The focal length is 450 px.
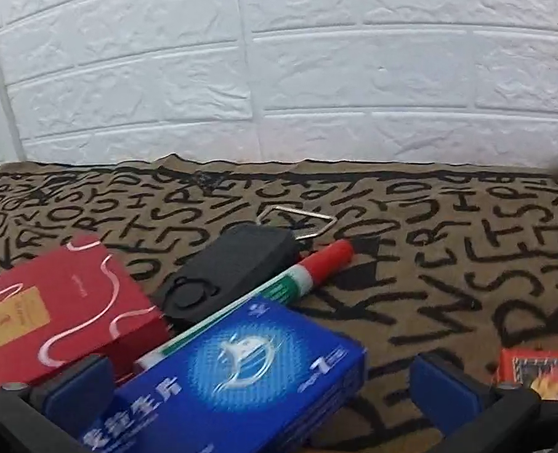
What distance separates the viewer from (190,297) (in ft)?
0.696

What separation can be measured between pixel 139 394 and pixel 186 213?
0.220 metres

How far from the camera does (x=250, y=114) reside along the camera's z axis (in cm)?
42.0

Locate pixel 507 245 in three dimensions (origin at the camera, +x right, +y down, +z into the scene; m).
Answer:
(0.132, 0.010, 0.243)

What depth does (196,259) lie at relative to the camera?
24.1cm

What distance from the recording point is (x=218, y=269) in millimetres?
229

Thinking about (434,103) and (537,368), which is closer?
(537,368)

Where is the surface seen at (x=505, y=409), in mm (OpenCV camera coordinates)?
(45, 35, 77)

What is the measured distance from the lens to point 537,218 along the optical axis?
0.867ft

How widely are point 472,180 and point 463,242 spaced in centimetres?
9.2

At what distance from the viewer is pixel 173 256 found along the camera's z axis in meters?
0.283

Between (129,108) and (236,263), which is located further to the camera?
(129,108)

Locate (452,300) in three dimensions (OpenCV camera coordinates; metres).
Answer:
(0.084, 0.035, 0.209)

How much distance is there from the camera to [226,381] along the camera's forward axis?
132mm

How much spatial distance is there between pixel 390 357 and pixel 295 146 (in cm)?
27.3

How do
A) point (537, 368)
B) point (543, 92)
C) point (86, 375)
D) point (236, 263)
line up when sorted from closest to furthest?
point (86, 375)
point (537, 368)
point (236, 263)
point (543, 92)

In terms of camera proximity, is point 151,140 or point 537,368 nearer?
point 537,368

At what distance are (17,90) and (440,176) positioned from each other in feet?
1.548

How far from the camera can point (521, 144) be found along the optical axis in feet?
1.193

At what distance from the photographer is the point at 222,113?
0.427 m

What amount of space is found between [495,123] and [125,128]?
36.3cm

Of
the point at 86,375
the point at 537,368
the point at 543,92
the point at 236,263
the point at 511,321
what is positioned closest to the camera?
the point at 86,375

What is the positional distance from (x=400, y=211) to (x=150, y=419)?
220 millimetres
